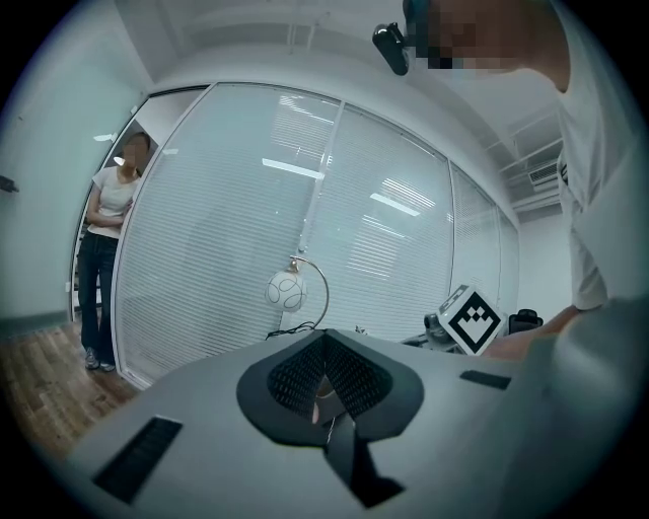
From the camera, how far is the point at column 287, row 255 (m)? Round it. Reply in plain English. The point at column 287, row 255 lies at roughly 0.73 meters from the camera.
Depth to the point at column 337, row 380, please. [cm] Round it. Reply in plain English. Looking through the camera, the point at column 337, row 380 is about 9 centimeters away.
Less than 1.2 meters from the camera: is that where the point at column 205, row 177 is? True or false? true
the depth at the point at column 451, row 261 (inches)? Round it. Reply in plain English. In this image, the depth of the point at column 451, row 261 is roughly 38 inches.
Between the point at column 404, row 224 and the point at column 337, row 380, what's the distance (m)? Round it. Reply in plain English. The Euclidean distance from the point at column 404, row 224 to the point at column 337, row 380 measures 0.97 meters.
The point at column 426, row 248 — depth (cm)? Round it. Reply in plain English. From the lens, the point at column 426, row 248 is about 90 centimeters away.
